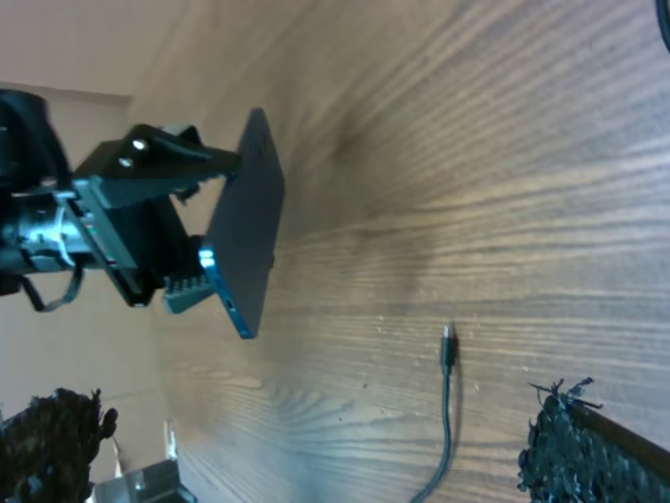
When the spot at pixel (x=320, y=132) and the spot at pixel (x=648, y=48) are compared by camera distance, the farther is the spot at pixel (x=320, y=132).
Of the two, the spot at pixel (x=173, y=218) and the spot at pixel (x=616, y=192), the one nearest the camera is the spot at pixel (x=616, y=192).
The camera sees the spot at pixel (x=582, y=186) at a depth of 250mm.
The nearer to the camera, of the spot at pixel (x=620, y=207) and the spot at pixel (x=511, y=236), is the spot at pixel (x=620, y=207).
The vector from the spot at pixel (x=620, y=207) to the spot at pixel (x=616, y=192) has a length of 8mm.
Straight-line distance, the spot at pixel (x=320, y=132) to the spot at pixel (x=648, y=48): 263mm.
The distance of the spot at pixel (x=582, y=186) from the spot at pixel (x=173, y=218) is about 264mm.
